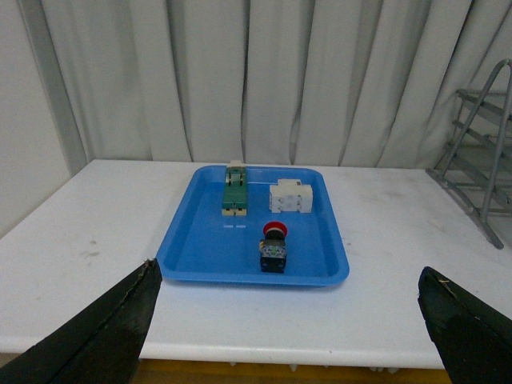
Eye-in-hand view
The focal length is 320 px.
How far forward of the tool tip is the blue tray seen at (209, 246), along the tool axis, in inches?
12.7

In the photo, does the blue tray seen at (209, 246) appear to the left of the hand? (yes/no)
Yes

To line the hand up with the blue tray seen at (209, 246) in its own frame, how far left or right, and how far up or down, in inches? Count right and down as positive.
[-3.2, 9.9]

